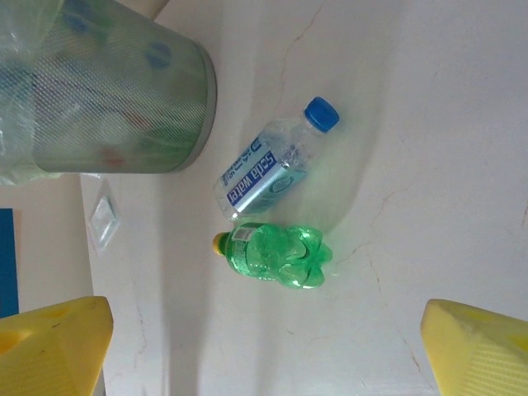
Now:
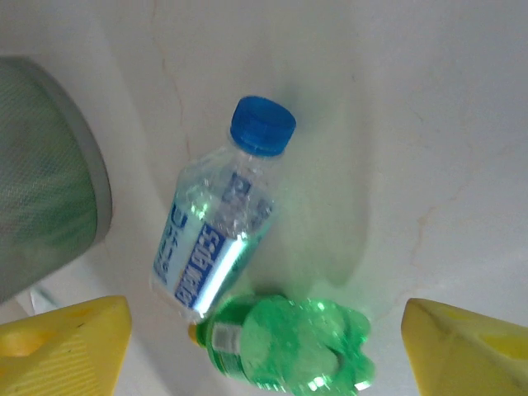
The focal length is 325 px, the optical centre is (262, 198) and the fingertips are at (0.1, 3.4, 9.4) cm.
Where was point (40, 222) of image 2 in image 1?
[166, 130]
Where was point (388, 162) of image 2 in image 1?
[379, 160]
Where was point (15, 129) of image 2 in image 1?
[179, 74]
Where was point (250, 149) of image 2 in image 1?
[312, 121]
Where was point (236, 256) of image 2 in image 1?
[276, 176]
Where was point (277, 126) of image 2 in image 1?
[330, 115]
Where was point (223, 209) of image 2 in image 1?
[283, 146]
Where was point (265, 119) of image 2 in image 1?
[325, 109]
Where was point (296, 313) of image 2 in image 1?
[291, 228]
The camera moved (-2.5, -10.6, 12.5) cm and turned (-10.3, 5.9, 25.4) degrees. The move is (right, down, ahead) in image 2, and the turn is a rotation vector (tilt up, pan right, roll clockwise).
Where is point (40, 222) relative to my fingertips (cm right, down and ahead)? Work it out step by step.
In image 1: (166, 130)
Lens distortion: small
Corrected for the turn = (166, 130) rotated by (10.3, -5.9, -25.4) degrees = (89, 125)
Shift in y = 125 - 222 = -97 px
Pixels from centre = 125 - 198 = -73 px
Depth = (focal length * move down - pixels from centre * move ahead) / shift = (325 * (-10.6) - (-73) * 12.5) / (-97) = (-3445 - (-912.5)) / (-97) = -2532.5 / (-97) = 26.1 cm
Right of the camera ~ -18.1 cm
Down from the camera ~ 2.0 cm
Offset = (right, down, depth) - fingertips = (-18.1, 2.0, 26.1) - (0.1, 3.4, 9.4) = (-18.2, -1.4, 16.7) cm
Is that point where the fingertips would close? no
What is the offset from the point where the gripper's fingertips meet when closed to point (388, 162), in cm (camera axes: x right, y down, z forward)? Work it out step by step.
In image 1: (379, 160)
Lens distortion: small
Corrected for the turn = (379, 160) rotated by (10.3, -5.9, -25.4) degrees = (307, 61)
Shift in y = 61 - 162 = -101 px
Pixels from centre = 61 - 198 = -137 px
Depth = (focal length * move down - pixels from centre * move ahead) / shift = (325 * (-10.6) - (-137) * 12.5) / (-101) = (-3445 - (-1712.5)) / (-101) = -1732.5 / (-101) = 17.2 cm
Right of the camera = (x - centre x) * depth / focal length = (388 - 262) * 17.2 / 325 = 6.7 cm
Down from the camera = (y - centre y) * depth / focal length = (162 - 198) * 17.2 / 325 = -1.9 cm
Offset = (right, down, depth) - fingertips = (6.7, -1.9, 17.2) - (0.1, 3.4, 9.4) = (6.6, -5.3, 7.8) cm
Is that point where the fingertips would close? no
